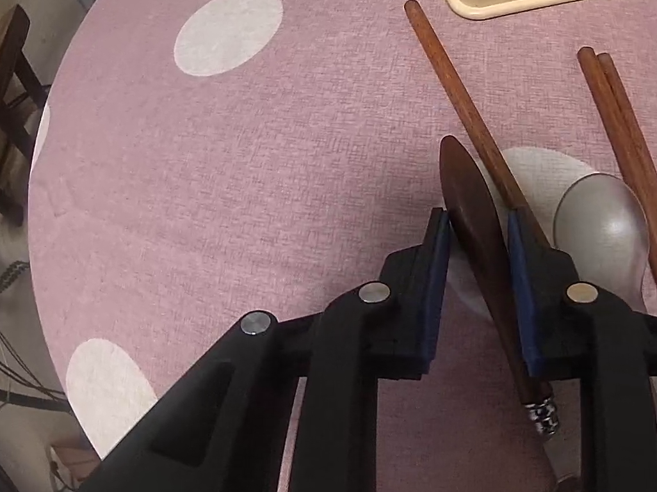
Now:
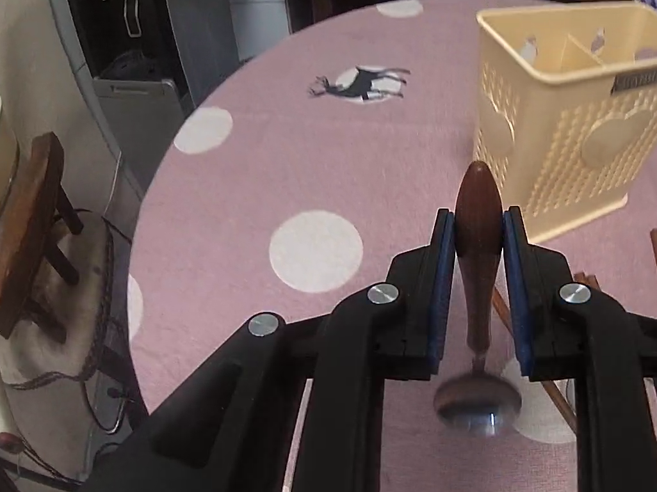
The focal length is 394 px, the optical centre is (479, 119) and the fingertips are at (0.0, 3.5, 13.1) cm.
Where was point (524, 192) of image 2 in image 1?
out of view
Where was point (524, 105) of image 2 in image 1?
out of view
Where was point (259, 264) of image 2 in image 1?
[163, 54]
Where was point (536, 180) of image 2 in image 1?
out of view
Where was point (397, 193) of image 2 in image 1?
out of view
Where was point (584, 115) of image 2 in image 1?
out of view
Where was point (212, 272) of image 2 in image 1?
[117, 73]
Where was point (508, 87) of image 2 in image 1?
out of view
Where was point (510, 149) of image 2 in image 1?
out of view
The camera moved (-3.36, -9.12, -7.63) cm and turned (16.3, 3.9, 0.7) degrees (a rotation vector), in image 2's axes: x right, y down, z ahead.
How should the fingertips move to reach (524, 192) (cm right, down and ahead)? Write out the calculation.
Match in image 1: out of view, so can't triangulate
Depth ≈ 22.8 cm
Right of the camera = (x - centre x) · depth / focal length = (524 - 479) · 22.8 / 394 = 2.6 cm
Down from the camera = (y - centre y) · depth / focal length = (192 - 119) · 22.8 / 394 = 4.2 cm
From the fingertips = (right, down, depth) - fingertips = (2.6, 4.2, 22.8) - (0.0, 3.5, 13.1) = (2.6, 0.7, 9.7) cm
Is that point where the fingertips would close? no
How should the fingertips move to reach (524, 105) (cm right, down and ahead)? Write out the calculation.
Match in image 1: out of view, so can't triangulate
Depth ≈ 18.7 cm
Right of the camera = (x - centre x) · depth / focal length = (524 - 479) · 18.7 / 394 = 2.1 cm
Down from the camera = (y - centre y) · depth / focal length = (105 - 119) · 18.7 / 394 = -0.7 cm
From the fingertips = (right, down, depth) - fingertips = (2.1, -0.7, 18.7) - (0.0, 3.5, 13.1) = (2.1, -4.2, 5.6) cm
Is that point where the fingertips would close? no
